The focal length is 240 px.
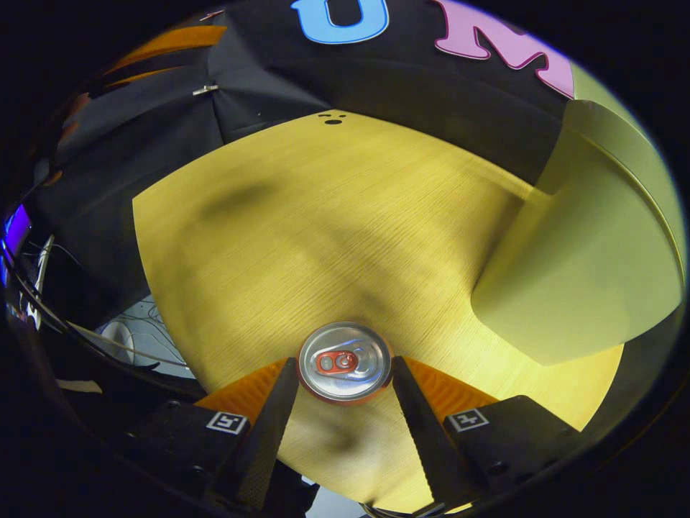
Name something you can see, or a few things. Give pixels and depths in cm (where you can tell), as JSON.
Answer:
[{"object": "bin", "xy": [587, 266]}, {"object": "table", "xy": [327, 216], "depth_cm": 32.9}, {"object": "pop can", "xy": [345, 361], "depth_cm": 12.8}]

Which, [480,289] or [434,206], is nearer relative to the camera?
[480,289]

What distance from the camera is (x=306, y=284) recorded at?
0.839ft

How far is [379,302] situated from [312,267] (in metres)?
0.090

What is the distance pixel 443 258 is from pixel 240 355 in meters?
0.268

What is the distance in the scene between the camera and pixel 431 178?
0.404 meters

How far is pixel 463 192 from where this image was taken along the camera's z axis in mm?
379

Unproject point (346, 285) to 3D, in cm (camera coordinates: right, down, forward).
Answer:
(0.1, 3.3, 25.5)

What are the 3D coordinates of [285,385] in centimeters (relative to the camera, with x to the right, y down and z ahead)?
(-3.3, 7.9, 10.9)

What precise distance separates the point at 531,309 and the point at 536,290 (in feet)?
0.097

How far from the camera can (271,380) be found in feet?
0.368

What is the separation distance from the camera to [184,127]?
0.543 metres

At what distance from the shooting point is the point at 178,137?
0.557 metres

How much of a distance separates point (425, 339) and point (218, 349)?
216 mm

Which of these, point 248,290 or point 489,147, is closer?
point 248,290

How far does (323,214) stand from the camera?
1.083 ft

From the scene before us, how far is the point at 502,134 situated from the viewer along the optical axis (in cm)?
37.1

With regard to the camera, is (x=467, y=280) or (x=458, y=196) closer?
(x=467, y=280)
